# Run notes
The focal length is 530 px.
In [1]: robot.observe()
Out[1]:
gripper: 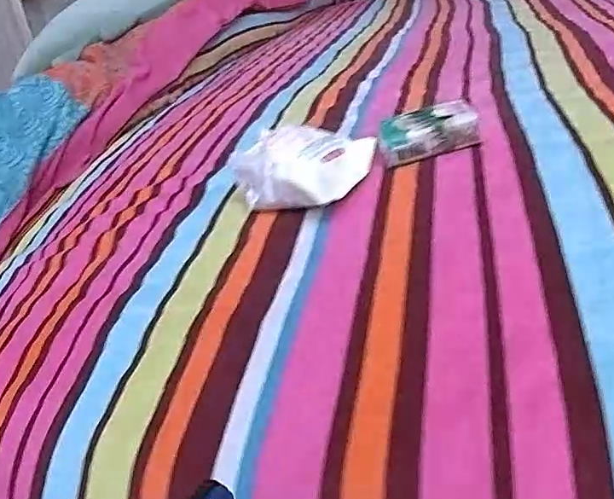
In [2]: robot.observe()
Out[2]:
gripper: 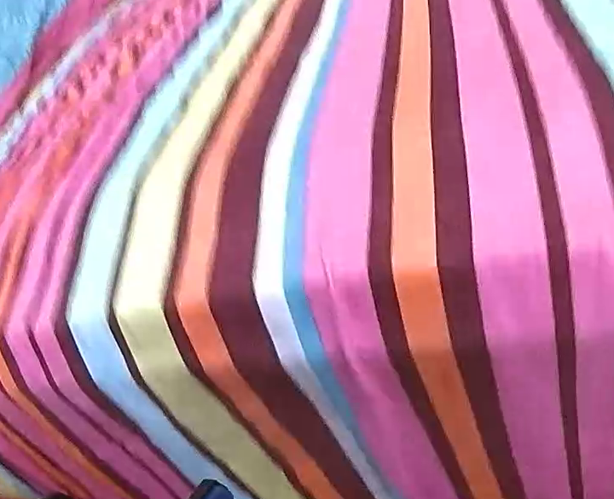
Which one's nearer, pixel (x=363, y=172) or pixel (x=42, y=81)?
pixel (x=363, y=172)
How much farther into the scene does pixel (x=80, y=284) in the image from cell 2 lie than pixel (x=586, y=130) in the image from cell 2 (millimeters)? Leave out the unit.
80
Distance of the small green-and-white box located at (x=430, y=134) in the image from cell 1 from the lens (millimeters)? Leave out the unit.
358
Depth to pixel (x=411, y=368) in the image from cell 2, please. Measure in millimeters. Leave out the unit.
192
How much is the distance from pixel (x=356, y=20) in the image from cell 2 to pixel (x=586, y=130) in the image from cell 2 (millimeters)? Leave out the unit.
189
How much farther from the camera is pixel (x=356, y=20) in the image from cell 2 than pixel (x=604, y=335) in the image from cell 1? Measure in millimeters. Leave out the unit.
133
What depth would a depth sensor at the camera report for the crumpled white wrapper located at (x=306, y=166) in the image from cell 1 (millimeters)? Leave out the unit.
351
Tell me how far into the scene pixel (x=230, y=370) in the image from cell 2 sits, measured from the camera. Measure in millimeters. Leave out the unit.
222
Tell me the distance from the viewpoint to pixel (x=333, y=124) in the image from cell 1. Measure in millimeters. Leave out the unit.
491
